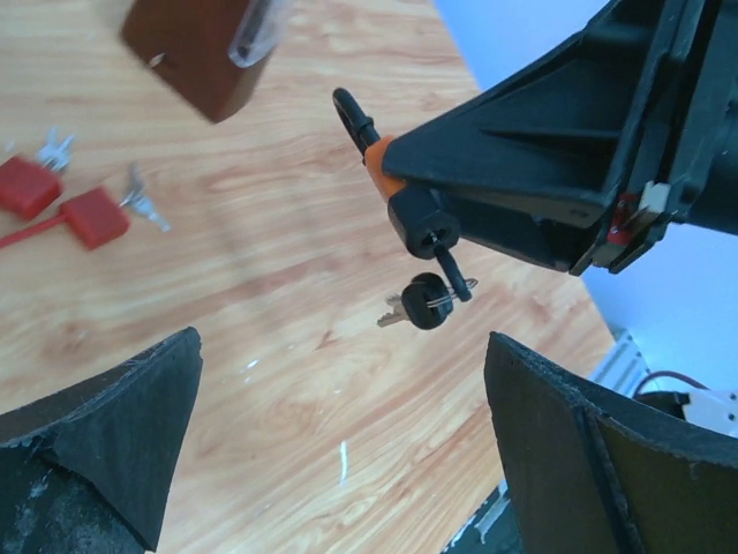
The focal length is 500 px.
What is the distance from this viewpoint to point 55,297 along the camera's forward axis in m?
0.30

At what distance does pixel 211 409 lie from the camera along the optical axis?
0.34 m

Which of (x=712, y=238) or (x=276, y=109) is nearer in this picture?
(x=276, y=109)

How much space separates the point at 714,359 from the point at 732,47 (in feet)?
2.47

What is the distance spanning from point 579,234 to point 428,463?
297 millimetres

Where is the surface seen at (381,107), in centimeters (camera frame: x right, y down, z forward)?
(1.4, -20.5, 60.7)

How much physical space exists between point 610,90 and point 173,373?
163 mm

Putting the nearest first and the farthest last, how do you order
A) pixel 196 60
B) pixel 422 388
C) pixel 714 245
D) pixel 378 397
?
pixel 196 60 → pixel 378 397 → pixel 422 388 → pixel 714 245

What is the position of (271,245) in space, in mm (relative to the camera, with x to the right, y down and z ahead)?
(-84, -27, 424)

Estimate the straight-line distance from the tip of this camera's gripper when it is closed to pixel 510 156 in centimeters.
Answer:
8.7

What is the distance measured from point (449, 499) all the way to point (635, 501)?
1.344 ft

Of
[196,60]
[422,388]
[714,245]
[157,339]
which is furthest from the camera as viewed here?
[714,245]

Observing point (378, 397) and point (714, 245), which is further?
point (714, 245)

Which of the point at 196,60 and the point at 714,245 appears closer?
the point at 196,60

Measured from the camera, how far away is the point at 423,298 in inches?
8.11

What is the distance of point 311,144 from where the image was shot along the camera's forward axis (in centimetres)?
50.4

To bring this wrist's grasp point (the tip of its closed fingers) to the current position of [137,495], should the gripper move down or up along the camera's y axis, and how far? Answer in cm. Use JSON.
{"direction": "down", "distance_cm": 2.7}

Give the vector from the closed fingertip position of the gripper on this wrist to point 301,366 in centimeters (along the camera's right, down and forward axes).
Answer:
(-4.6, 5.3, 24.9)

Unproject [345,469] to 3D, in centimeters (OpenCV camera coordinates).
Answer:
(-1.9, 15.1, 38.8)

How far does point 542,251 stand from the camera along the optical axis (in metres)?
0.22

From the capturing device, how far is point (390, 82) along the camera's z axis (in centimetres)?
64.2

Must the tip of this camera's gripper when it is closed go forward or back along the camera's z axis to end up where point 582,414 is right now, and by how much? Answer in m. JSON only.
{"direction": "back", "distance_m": 0.060}

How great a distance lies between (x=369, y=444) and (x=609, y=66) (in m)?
0.33

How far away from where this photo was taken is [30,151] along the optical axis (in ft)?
1.05

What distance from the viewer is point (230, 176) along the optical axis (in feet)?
1.39

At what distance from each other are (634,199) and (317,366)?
0.962ft

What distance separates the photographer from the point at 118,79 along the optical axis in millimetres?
387
